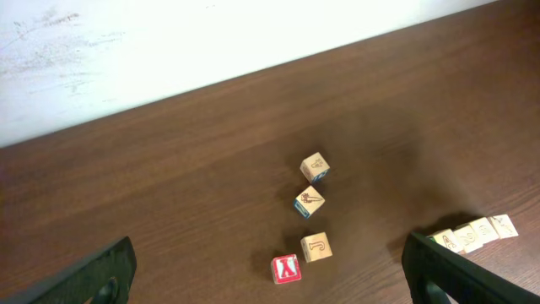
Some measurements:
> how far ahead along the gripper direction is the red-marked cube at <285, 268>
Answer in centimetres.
17.0 centimetres
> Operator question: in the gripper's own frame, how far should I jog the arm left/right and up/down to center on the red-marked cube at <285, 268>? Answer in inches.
Right 0.7 inches; down 8.1 inches
